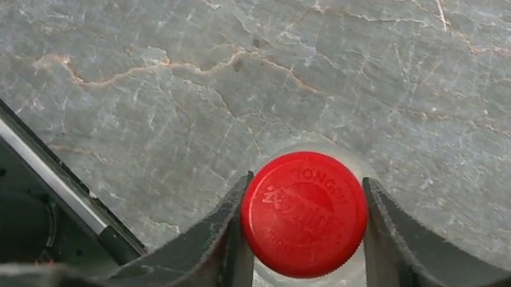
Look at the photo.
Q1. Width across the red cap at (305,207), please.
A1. 33 mm

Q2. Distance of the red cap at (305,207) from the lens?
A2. 114 mm

